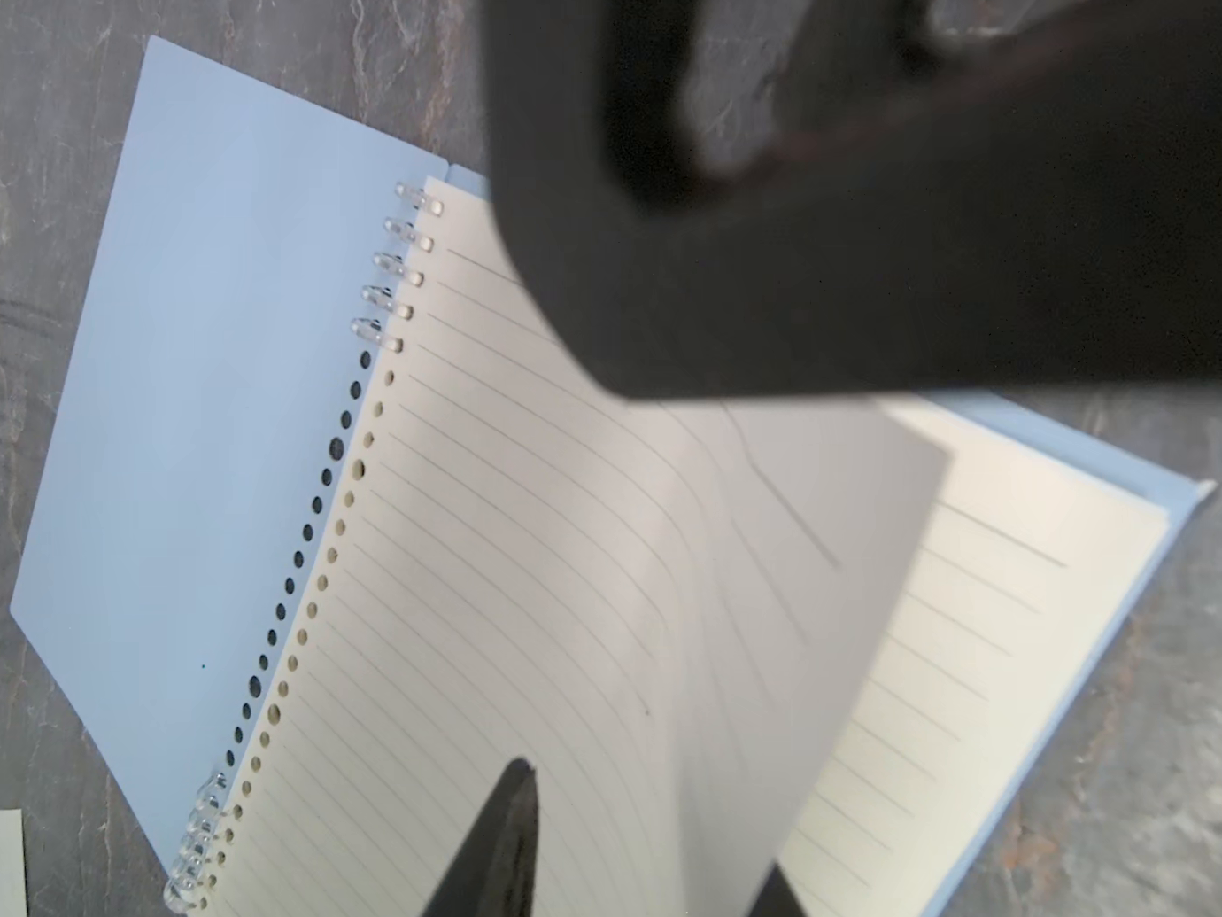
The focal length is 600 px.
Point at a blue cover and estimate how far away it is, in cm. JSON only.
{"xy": [216, 353], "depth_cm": 22.2}
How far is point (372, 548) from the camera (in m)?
0.18
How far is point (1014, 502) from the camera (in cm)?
11.3
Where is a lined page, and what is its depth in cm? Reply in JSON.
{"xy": [606, 586], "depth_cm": 15.1}
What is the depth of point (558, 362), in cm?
15.8
